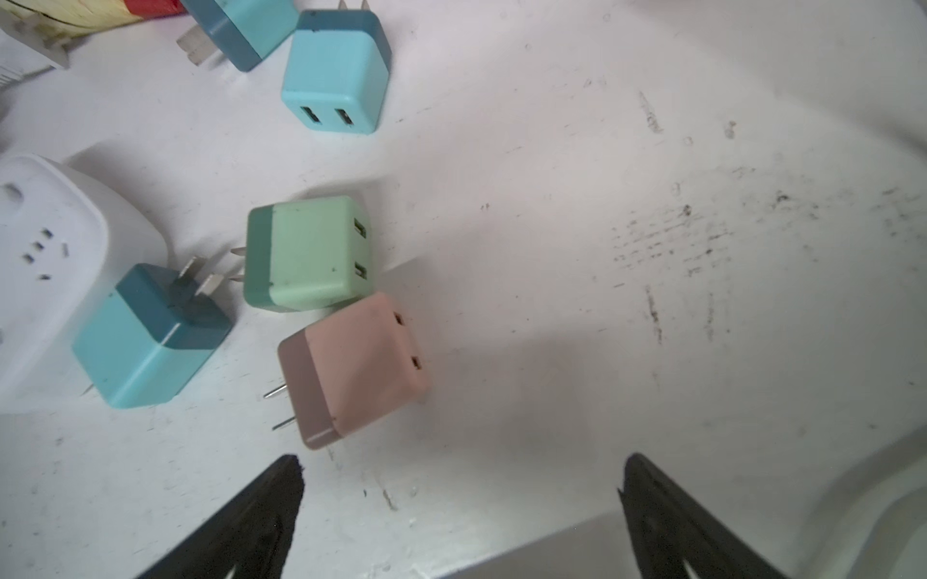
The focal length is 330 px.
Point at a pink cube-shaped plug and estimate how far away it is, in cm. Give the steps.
Position in the image: (352, 358)
Endpoints: (323, 319), (374, 420)
Apparent size = √((374 − 323)² + (420 − 319)²) = 113 px
Physical size ≈ 4.0 cm
Distance from the camera = focal length × physical size ÷ apparent size = 330 × 4.0 ÷ 113 = 11.7 cm
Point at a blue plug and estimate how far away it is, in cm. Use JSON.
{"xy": [336, 77], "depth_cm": 14.6}
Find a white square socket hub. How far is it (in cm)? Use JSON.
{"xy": [75, 236], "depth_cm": 14.2}
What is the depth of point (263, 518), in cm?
7.7
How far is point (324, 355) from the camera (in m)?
0.12
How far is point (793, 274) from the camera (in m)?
0.13
